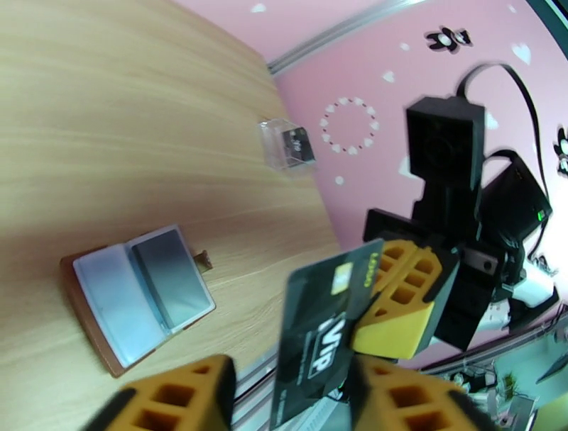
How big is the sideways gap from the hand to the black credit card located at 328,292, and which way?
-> 11 millimeters right
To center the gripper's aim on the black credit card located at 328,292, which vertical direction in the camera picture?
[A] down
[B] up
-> B
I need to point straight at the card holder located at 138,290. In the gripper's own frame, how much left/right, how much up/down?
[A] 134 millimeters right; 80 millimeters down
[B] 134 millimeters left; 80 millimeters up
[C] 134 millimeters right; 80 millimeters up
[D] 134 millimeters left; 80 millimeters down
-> D
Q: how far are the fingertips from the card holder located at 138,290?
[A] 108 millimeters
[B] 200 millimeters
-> B
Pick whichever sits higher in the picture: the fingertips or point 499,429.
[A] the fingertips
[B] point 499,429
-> A
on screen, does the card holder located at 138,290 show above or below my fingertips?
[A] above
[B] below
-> A
